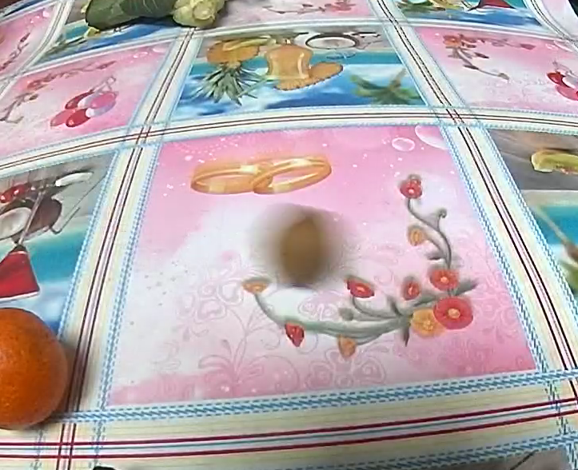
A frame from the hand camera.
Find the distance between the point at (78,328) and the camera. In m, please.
roughly 0.146 m
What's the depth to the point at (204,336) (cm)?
roughly 14.0 cm
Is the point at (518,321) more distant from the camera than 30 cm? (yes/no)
no
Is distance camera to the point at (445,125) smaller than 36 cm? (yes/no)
yes
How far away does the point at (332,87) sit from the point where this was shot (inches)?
roughly 9.9 in
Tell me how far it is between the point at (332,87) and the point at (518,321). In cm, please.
roughly 16.2 cm
